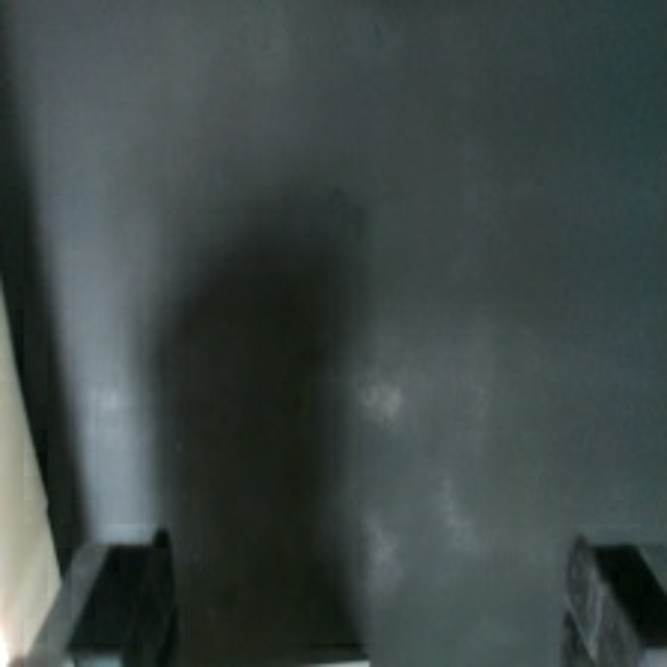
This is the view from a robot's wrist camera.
depth to the surface at column 510, row 230 (mm)	155
camera range to the surface at column 293, row 49 (mm)	141
the surface at column 177, row 230 camera range (mm)	152
